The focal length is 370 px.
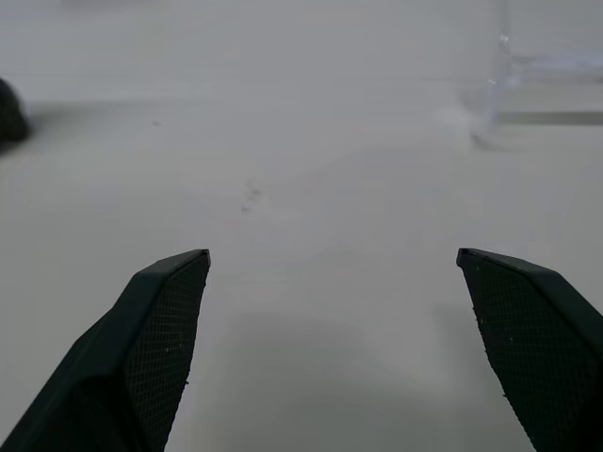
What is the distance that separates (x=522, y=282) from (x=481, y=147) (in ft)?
0.555

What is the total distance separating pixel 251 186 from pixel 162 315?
145 millimetres

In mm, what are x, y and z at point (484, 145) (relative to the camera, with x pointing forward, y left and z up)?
(221, -112, 50)

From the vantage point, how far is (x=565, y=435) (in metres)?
0.064

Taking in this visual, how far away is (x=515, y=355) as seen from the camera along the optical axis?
7.7cm

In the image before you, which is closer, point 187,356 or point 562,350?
point 562,350

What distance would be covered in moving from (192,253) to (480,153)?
0.188m

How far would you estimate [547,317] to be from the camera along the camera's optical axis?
68mm

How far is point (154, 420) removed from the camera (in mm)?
67

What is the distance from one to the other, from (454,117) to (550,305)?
7.92 inches

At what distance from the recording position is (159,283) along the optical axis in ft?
0.239

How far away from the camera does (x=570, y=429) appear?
63 mm

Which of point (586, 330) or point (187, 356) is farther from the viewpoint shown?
point (187, 356)

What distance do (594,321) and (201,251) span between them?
3.38 inches

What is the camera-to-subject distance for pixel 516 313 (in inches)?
3.05

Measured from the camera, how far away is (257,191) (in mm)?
207

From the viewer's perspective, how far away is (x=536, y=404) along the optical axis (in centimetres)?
7.1

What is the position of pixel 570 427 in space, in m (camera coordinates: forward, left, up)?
(0.063, -0.047, -0.034)

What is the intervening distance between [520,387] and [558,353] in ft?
0.047

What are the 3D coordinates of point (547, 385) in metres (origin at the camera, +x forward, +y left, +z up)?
(0.068, -0.046, -0.029)
